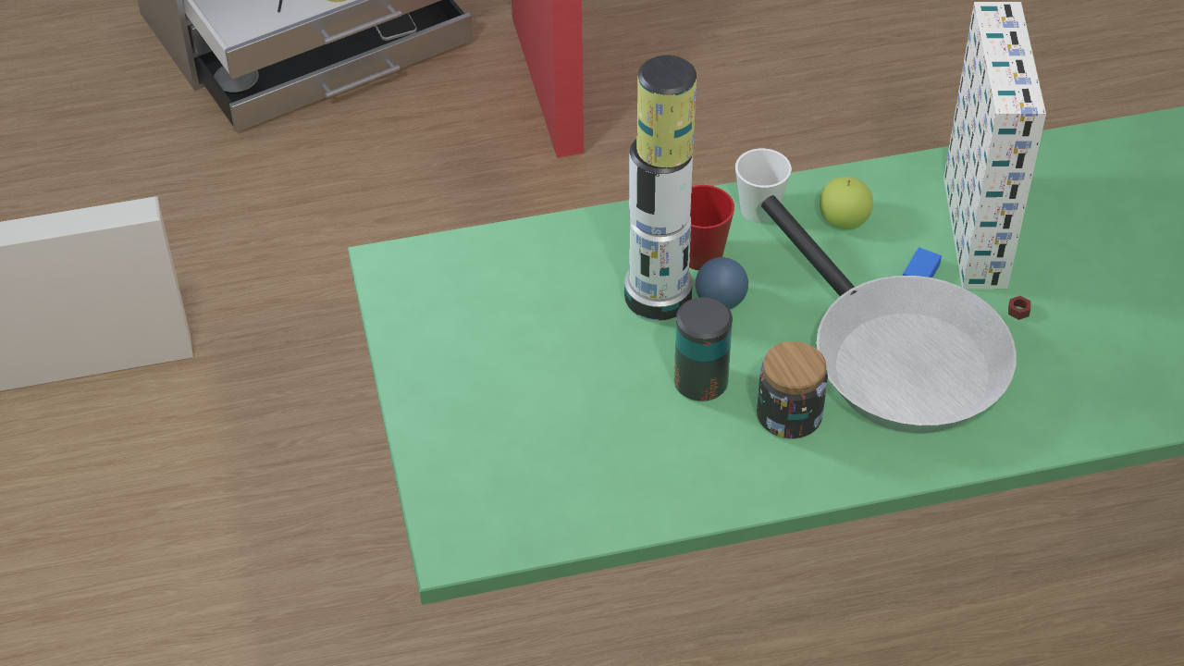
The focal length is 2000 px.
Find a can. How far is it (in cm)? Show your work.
Location: (659, 195)
Endpoints: (629, 185), (690, 187)
Span in the image = √((690 - 629)² + (187 - 185)²) = 61 px
True span ≈ 7.2 cm
Depth = focal length · true span / span in the image = 2000 · 7.2 / 61 = 236.1 cm
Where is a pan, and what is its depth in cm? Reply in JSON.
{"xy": [907, 344], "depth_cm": 247.3}
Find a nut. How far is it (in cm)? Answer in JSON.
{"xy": [1019, 303], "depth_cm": 251.5}
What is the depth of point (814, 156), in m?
3.87
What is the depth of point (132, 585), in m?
3.22
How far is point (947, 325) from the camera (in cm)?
249.4
